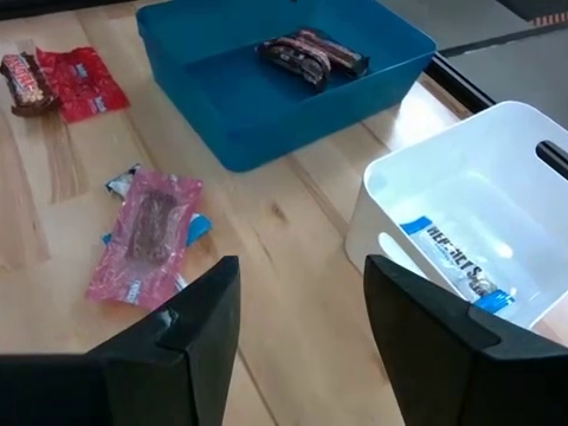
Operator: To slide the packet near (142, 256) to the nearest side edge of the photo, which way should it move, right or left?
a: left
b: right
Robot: a: left
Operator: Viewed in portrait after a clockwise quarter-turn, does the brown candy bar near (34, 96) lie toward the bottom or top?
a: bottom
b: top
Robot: b: top
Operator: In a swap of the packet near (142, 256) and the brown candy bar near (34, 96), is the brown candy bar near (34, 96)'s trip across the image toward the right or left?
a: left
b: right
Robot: b: right
